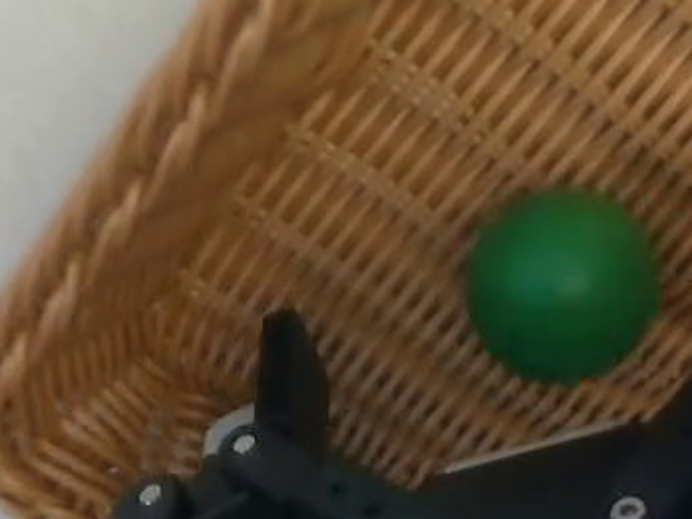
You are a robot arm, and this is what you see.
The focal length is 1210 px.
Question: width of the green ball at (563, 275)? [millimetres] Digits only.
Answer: 43

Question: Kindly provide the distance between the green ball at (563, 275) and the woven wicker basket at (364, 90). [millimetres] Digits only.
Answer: 63

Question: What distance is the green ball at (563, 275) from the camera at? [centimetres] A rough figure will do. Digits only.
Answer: 26

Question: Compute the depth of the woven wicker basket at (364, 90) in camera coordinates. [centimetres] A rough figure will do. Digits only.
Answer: 28

